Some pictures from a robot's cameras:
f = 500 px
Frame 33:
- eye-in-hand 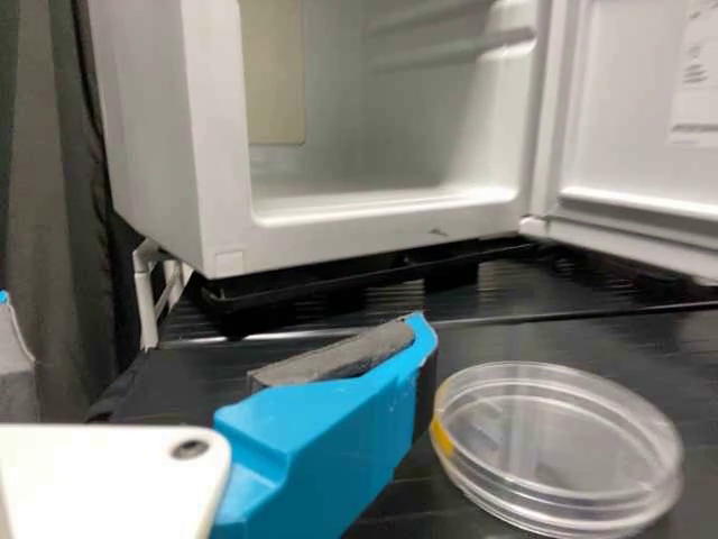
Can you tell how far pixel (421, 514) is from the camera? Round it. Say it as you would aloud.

eighteen centimetres

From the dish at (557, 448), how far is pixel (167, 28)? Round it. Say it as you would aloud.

thirty-one centimetres

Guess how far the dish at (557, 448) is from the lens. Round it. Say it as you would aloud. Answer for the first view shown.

twenty-one centimetres

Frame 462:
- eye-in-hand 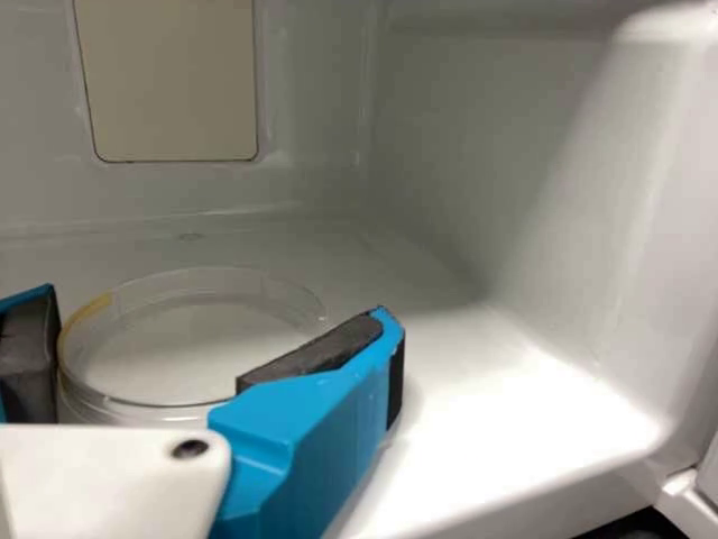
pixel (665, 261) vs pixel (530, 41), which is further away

pixel (530, 41)

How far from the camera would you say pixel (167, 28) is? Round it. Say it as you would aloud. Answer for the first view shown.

thirty-one centimetres

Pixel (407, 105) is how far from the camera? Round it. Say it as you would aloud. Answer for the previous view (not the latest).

fifty-nine centimetres

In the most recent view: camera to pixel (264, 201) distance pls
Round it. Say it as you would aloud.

thirty-six centimetres

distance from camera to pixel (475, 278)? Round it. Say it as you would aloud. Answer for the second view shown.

twenty-seven centimetres

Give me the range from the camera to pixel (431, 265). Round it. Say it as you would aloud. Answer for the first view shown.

forty-one centimetres

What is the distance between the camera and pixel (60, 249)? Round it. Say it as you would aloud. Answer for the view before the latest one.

eighty-four centimetres

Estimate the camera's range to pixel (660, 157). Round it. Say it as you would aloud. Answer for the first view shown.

thirty-five centimetres

